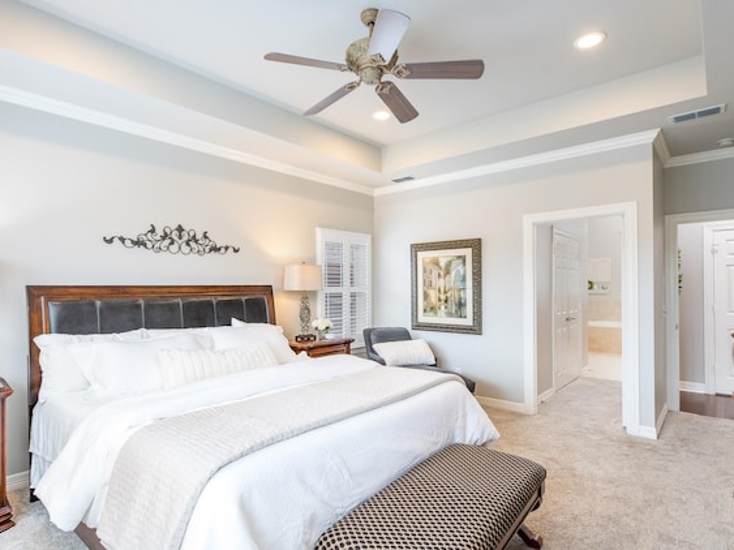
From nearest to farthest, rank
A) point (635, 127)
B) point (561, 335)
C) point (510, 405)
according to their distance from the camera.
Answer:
point (635, 127), point (510, 405), point (561, 335)

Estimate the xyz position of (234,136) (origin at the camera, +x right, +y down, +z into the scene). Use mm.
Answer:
(-1194, -1245, 3741)

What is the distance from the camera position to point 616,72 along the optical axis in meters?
3.30

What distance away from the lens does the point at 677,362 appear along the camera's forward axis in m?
4.58

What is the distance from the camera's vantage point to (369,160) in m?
4.79

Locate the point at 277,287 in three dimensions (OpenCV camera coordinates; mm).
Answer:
(-975, 134, 4518)

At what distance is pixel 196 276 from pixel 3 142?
64.3 inches

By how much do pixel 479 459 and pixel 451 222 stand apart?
3.25 metres

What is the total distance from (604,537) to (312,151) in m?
3.73

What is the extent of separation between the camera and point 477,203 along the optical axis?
4.83m

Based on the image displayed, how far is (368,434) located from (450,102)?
2.99 m

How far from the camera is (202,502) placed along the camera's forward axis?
146cm

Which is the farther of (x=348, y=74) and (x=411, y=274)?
(x=411, y=274)

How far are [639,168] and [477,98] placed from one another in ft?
5.24

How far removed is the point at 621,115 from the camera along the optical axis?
3387mm

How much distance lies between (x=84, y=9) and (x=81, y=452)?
251cm

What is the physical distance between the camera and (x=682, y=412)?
4.51 m

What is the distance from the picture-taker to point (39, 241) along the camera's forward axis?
2949 mm

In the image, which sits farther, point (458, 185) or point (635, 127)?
point (458, 185)

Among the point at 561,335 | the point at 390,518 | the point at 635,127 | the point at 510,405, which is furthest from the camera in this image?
the point at 561,335

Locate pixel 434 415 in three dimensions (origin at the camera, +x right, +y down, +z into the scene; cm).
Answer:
(40, 82, 246)

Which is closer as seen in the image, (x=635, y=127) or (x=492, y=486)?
(x=492, y=486)

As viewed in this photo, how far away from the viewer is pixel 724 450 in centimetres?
347
